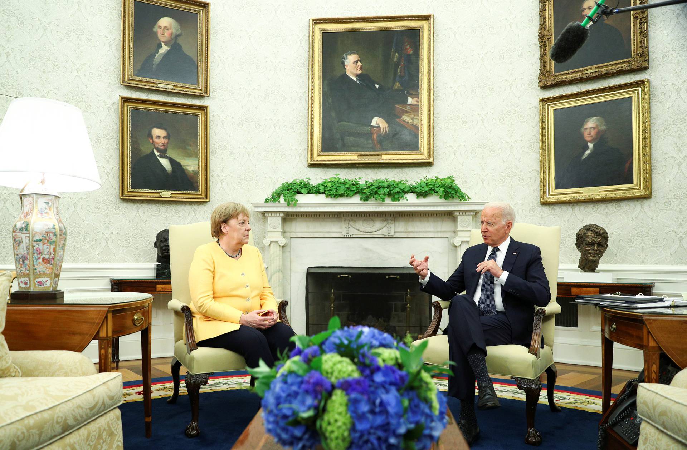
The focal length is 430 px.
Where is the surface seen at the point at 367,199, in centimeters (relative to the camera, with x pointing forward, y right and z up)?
(463, 26, 27)

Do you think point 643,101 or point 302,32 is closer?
point 643,101

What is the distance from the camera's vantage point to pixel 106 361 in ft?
7.18

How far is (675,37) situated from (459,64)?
6.69 ft

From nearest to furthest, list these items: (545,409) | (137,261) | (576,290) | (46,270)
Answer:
(46,270) < (545,409) < (576,290) < (137,261)

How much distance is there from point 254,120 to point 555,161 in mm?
3378

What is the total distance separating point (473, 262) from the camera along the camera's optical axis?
302 centimetres

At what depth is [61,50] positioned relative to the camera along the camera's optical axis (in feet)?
14.8

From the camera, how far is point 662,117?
4207 mm

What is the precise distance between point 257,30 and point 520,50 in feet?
9.89

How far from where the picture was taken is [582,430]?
2650 millimetres

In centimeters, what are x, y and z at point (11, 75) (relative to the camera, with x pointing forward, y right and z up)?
(438, -337, 152)

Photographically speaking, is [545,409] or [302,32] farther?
[302,32]

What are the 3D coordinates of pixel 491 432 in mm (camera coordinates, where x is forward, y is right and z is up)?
(2629, 906, -1267)

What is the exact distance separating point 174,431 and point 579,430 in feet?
8.13

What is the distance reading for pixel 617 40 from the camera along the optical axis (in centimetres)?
435

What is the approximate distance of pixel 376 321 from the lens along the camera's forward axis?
4.82 meters

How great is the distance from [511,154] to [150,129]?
4.01m

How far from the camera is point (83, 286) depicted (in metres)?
4.47

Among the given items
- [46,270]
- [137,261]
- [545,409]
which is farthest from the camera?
[137,261]

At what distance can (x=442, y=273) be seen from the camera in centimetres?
479

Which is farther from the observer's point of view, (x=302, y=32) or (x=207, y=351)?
(x=302, y=32)

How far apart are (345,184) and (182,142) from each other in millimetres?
1900
